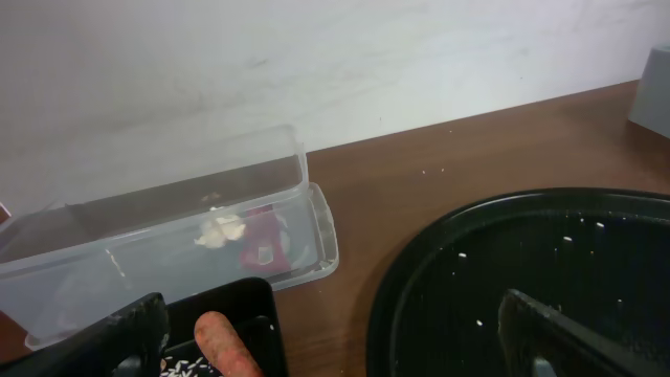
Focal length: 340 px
What's the spatial distance between the carrot near (226, 346) and the point at (445, 83) (inches)? Just the number.
Answer:
21.1
The point at (445, 83) vs the carrot near (226, 346): is the first one farther from the camera? Write 1 for yes and 0 for no.
Answer:
1
Find the depth of the point at (601, 303). I need it in inches. Just the number.
Answer:
10.3
what is distance between the point at (535, 16) and the point at (557, 31)
I need it in inches. Just the number.
Answer:
2.1
Is the point at (535, 16) in excess of 50 inches from the lens? Write 1 for yes and 0 for no.
Answer:
0
